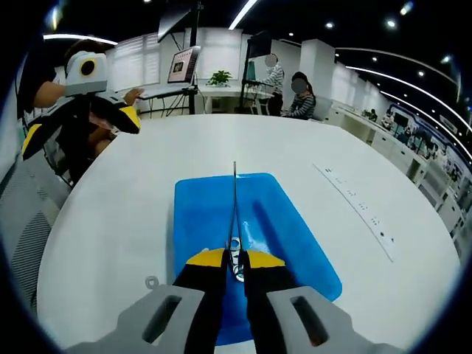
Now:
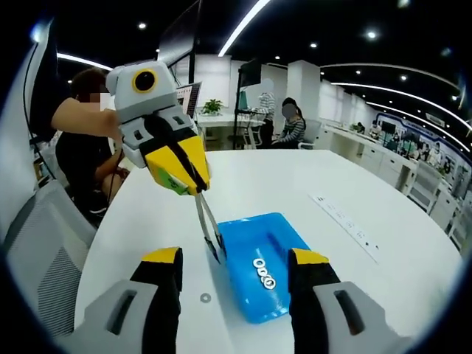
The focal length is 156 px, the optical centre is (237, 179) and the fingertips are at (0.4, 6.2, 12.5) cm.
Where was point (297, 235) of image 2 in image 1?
[291, 204]
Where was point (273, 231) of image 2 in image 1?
[260, 196]
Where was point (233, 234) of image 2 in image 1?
[211, 192]
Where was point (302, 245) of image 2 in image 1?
[295, 216]
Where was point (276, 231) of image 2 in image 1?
[264, 197]
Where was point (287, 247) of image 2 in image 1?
[275, 220]
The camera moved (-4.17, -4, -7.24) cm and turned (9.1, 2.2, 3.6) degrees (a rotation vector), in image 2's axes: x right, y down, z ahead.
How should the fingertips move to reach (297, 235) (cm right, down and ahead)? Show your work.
Same point in image 1: (291, 204)
Lens distortion: small
With the camera's turn undone = (291, 204) rotated by (-9.1, -2.2, -3.6) degrees = (289, 226)
Disparity in y = 226 - 235 = -9 px, too small to triangulate
Depth by eye ≈ 22.3 cm
Right of the camera ≈ 9.5 cm
Down from the camera ≈ 8.9 cm
Offset = (right, down, depth) - fingertips = (9.5, 8.9, 22.3) - (0.4, 6.2, 12.5) = (9.1, 2.7, 9.8) cm
Between the fingers? no
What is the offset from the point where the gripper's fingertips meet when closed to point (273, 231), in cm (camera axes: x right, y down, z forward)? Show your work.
Same point in image 1: (260, 196)
Lens distortion: too large to triangulate
Depth by eye ≈ 28.1 cm
Right of the camera ≈ 6.8 cm
Down from the camera ≈ 9.9 cm
Offset = (right, down, depth) - fingertips = (6.8, 9.9, 28.1) - (0.4, 6.2, 12.5) = (6.4, 3.7, 15.6) cm
Between the fingers? no
